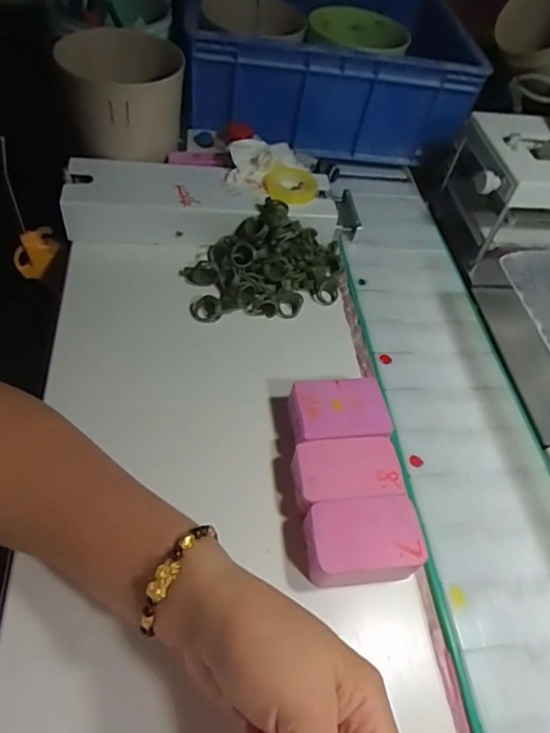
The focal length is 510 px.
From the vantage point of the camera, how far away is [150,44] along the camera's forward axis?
0.465 metres

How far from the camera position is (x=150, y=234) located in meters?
0.480

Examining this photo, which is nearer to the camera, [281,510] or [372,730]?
[372,730]

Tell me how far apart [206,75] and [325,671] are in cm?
54.9

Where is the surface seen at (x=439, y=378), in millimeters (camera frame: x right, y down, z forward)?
(138, 10, 429)

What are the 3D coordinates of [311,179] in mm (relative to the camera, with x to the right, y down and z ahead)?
(36, -184, 502)

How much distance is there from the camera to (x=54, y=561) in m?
0.283

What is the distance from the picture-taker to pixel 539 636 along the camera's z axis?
0.320m

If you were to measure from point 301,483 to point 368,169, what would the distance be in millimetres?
449

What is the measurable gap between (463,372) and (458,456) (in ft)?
0.269

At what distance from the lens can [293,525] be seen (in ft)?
1.135

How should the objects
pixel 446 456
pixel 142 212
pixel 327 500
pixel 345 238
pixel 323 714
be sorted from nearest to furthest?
pixel 323 714
pixel 327 500
pixel 446 456
pixel 142 212
pixel 345 238

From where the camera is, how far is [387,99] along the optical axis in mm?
578

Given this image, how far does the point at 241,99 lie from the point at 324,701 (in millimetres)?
579

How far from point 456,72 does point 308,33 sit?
16.5 cm

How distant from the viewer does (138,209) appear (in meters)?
0.458

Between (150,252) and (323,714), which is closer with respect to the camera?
(323,714)

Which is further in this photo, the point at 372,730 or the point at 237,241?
the point at 237,241

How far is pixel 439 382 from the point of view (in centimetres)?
42.7

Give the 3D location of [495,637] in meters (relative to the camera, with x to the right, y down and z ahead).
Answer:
(0.137, 0.168, 0.316)

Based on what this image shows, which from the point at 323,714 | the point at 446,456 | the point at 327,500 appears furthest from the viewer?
the point at 446,456

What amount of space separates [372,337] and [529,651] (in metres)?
0.253

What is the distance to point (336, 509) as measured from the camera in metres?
0.326
